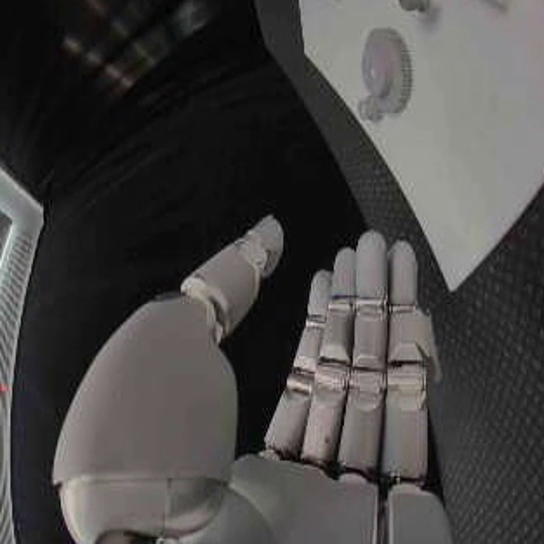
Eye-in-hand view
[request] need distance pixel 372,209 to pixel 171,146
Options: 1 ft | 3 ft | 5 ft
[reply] 5 ft
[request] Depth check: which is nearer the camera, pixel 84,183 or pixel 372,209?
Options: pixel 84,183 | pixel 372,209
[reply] pixel 372,209
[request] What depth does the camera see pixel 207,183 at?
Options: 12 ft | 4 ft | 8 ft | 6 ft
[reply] 4 ft
